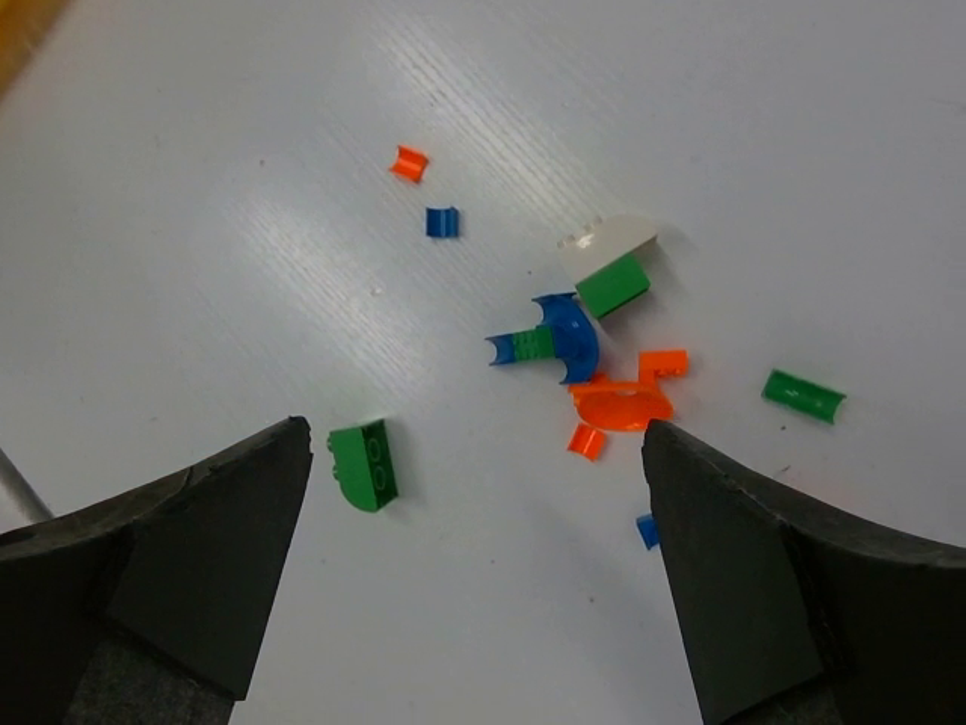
Question: How long does the green brick at <622, 280> measure from end to end?
Answer: 3.2 centimetres

Question: To grasp the green brick at <622, 280>, what opening width is needed?
Answer: 2.0 centimetres

Question: What distance separates the green brick at <622, 280> from the camera?
Answer: 28.6 centimetres

